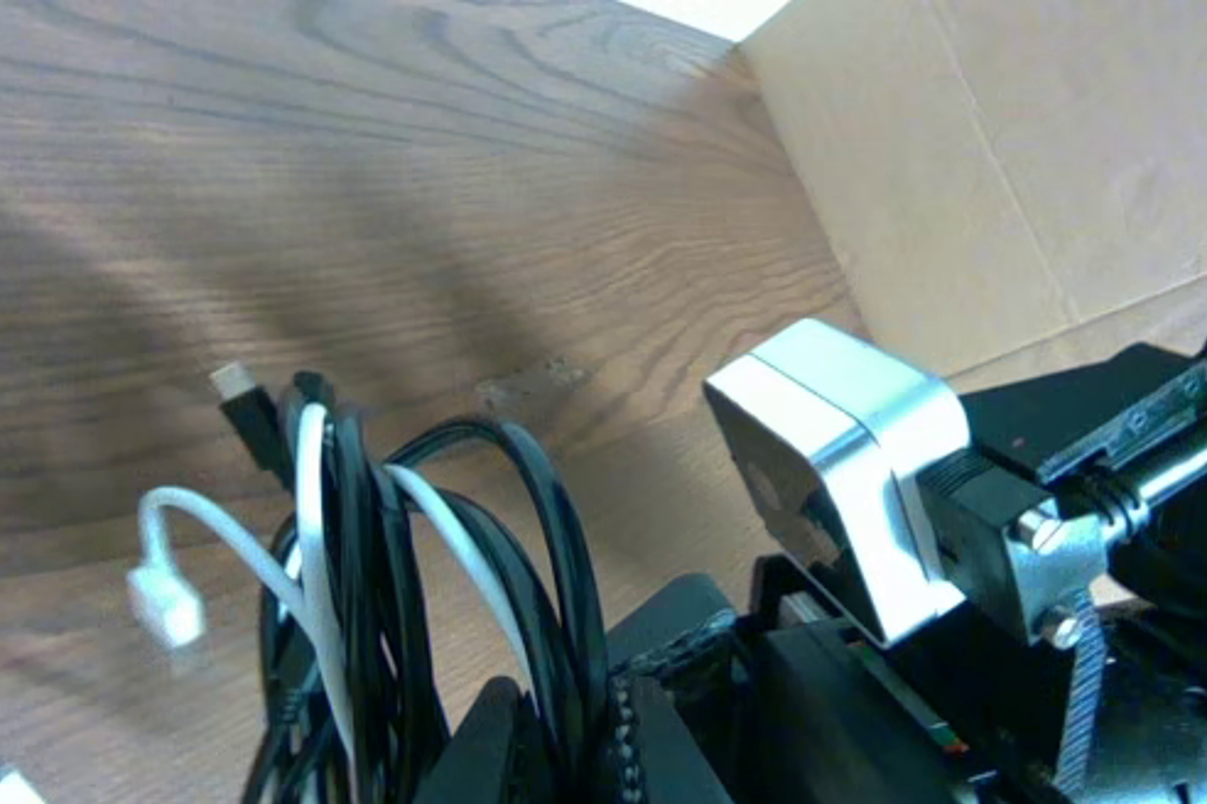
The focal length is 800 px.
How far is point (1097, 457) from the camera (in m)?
0.105
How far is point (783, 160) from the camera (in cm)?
80.9
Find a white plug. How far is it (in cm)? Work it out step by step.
Pixel: (163, 596)
Opposite edges: (133, 571), (199, 636)
Size in the image = sqrt((199 - 133)**2 + (636 - 571)**2) = 93 px
True size ~ 3.1 cm
Distance from the camera = focal length * true size / size in the image = 800 * 3.1 / 93 = 26.7 cm
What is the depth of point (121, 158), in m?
0.312
